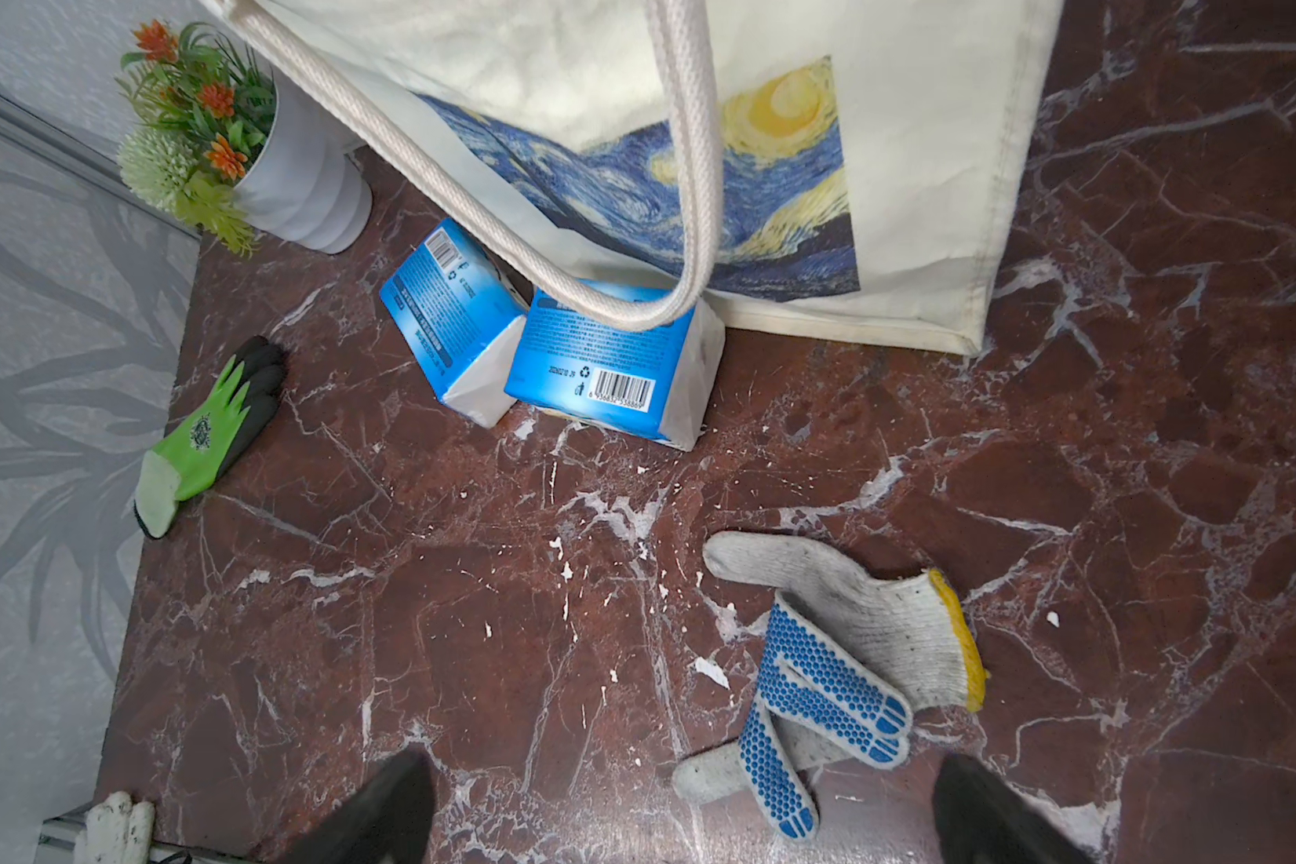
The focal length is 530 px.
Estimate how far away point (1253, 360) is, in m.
0.286
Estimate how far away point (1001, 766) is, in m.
0.291
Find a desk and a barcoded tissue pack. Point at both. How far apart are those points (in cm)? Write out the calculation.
Desk: pixel (432, 619), depth ≈ 45.2 cm
Barcoded tissue pack: pixel (612, 360), depth ≈ 34.9 cm
Difference in the image plane ≈ 24.9 cm
Depth difference = 45.2 - 34.9 = 10.3 cm
Distance = √(difference in the image plane² + depth difference²) = √(24.9² + 10.3²) = 26.9 cm
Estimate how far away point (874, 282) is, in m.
0.290
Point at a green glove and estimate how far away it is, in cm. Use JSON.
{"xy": [202, 431], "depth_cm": 59.8}
